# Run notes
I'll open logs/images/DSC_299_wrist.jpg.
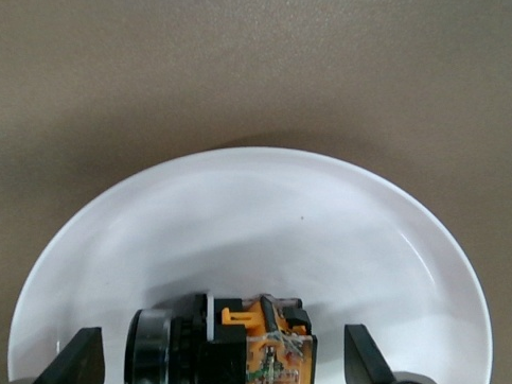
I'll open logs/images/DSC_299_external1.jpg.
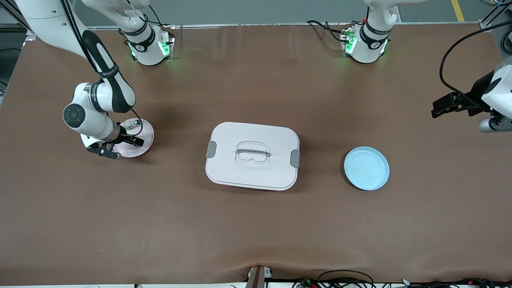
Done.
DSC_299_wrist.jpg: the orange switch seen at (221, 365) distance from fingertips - 2 centimeters.
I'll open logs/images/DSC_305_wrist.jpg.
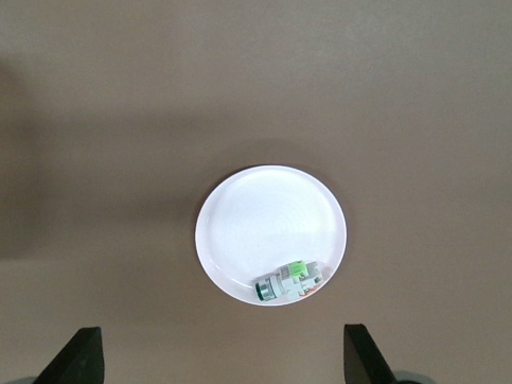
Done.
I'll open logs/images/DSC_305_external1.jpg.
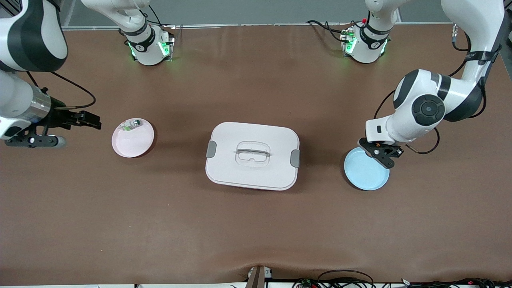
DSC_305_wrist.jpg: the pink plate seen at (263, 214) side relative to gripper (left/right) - Right.
